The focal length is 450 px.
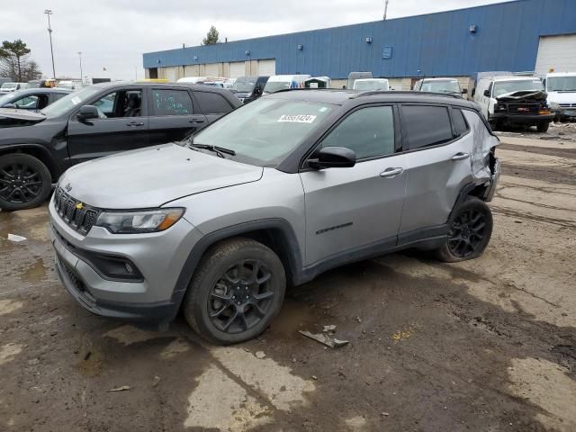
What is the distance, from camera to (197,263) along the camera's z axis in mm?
2744

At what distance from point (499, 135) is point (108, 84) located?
1417 centimetres

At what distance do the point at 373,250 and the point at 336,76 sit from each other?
1466 inches

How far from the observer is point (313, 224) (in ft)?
10.5

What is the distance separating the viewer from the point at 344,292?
3926 millimetres

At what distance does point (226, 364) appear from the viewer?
9.45ft

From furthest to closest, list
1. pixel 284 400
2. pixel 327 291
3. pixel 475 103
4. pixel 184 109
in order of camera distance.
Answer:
pixel 184 109, pixel 475 103, pixel 327 291, pixel 284 400

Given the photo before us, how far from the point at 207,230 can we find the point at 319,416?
4.04 ft

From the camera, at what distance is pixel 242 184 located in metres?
2.91

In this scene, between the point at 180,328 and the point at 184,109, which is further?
the point at 184,109

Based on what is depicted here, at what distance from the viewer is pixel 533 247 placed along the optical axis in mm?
5141

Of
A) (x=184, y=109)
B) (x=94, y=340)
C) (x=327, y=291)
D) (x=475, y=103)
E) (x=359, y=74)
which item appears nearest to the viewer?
(x=94, y=340)

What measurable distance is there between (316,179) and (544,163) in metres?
9.47

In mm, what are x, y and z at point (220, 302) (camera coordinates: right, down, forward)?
(-445, 577, 2971)

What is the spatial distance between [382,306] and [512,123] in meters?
15.9

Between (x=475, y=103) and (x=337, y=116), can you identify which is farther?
(x=475, y=103)

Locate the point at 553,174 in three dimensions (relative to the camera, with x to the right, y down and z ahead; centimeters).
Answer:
(553, -87, 933)

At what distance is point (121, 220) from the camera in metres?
2.61

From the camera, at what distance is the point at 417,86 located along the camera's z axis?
20.5m

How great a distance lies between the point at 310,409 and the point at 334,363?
470mm

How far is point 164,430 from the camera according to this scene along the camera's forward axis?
7.63ft

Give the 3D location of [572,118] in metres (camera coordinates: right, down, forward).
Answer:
(12.63, -4.33, 19.83)

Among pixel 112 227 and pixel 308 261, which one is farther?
pixel 308 261
